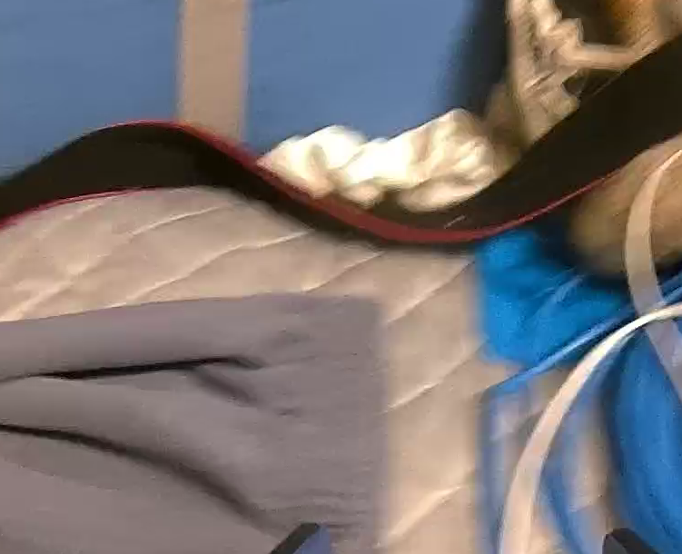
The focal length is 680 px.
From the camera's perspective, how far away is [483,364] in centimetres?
32.0

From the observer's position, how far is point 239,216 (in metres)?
0.398

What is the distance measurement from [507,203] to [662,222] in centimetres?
9.5

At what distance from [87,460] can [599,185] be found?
0.283 m

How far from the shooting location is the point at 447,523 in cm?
24.3

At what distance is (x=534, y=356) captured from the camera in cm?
32.2

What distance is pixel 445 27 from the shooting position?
0.419 metres

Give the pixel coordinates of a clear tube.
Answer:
(657, 328)

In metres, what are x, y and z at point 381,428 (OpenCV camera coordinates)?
(0.016, 0.060, 0.265)

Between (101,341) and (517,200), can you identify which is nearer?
(101,341)

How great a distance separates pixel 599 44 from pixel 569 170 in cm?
9.4

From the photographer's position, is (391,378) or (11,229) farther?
(11,229)

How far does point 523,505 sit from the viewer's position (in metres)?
0.249

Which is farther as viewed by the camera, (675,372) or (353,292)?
(353,292)

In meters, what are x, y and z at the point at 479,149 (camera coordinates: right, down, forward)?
(0.085, -0.081, 0.413)

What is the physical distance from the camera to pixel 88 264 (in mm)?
357

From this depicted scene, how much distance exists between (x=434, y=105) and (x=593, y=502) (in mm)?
280

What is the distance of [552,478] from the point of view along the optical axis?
0.259m
